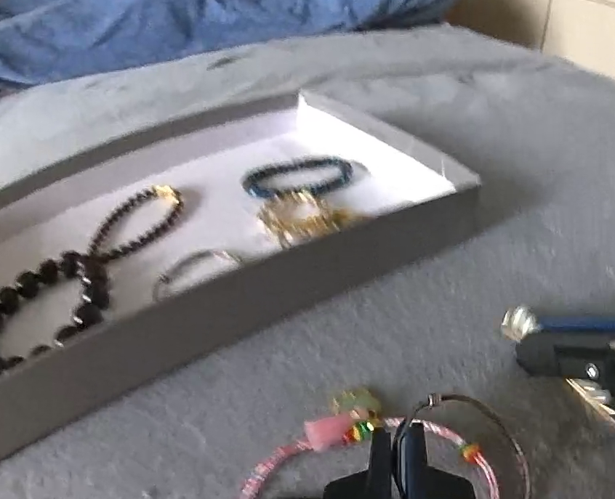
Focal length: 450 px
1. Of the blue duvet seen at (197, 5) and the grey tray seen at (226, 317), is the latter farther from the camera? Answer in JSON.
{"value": false}
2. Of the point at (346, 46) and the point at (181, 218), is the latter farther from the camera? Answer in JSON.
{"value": false}
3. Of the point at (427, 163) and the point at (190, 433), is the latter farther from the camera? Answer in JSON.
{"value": false}
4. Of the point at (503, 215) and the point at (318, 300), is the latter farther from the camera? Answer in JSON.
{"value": false}
